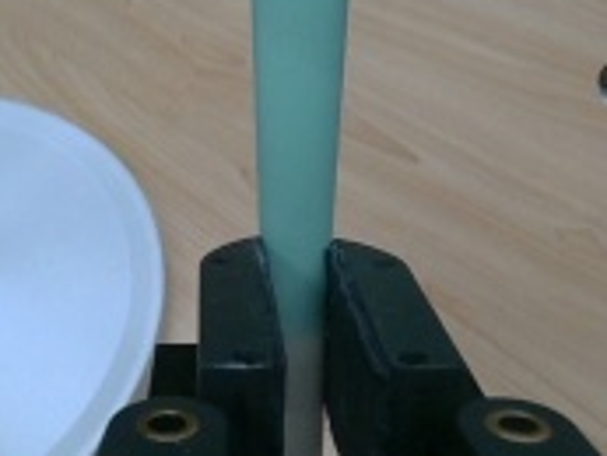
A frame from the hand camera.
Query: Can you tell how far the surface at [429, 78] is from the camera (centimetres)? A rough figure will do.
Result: 37 centimetres
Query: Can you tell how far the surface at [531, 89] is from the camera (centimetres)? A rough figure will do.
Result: 37 centimetres
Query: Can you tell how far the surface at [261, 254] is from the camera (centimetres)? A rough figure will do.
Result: 10 centimetres
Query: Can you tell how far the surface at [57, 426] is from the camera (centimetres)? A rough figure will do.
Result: 25 centimetres
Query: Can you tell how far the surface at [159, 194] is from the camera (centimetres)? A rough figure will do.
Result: 32 centimetres
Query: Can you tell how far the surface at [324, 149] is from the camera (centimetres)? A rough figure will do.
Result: 9 centimetres
